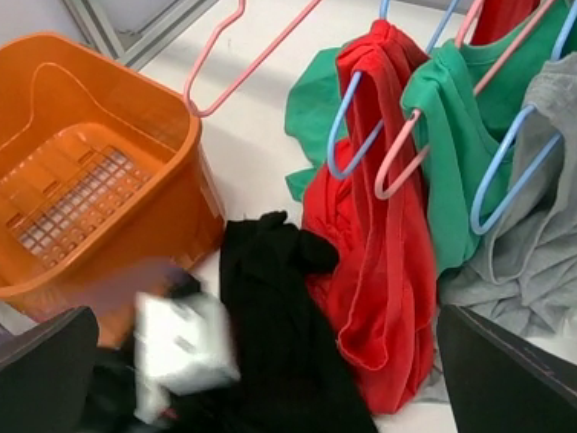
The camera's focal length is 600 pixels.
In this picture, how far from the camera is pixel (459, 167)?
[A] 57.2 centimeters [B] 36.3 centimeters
[B] 36.3 centimeters

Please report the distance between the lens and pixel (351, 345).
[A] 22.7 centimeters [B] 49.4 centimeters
[B] 49.4 centimeters

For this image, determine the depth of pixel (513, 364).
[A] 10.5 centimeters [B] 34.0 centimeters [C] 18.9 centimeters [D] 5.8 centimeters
[A] 10.5 centimeters

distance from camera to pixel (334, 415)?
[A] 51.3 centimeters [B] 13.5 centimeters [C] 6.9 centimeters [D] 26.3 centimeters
[A] 51.3 centimeters

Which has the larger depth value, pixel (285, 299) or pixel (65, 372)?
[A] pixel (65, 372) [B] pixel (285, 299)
[B] pixel (285, 299)

